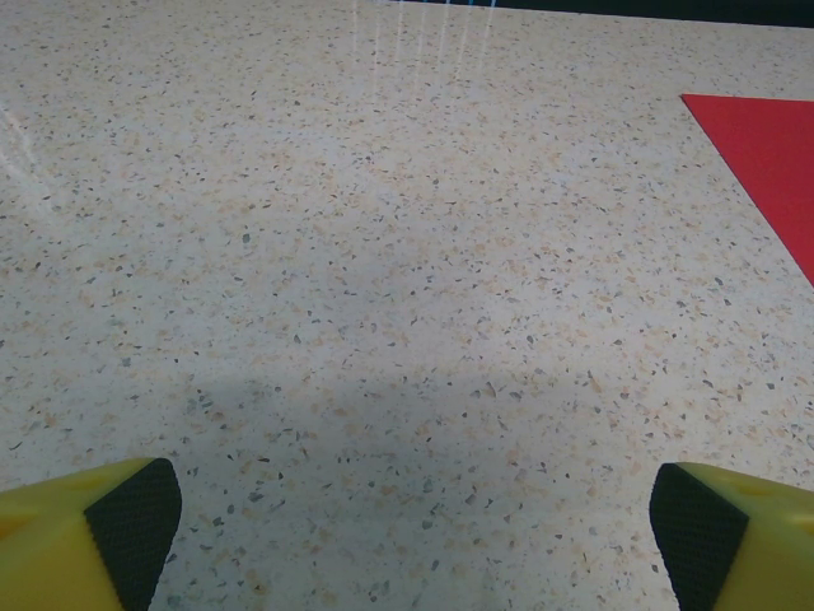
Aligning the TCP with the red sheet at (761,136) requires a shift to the right.
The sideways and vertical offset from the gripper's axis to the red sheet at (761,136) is 21.0 centimetres to the right and 2.8 centimetres up.
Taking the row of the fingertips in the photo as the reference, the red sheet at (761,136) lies above it.
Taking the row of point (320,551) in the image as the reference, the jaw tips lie above it.
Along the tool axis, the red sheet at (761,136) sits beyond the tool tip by 24.8 centimetres.
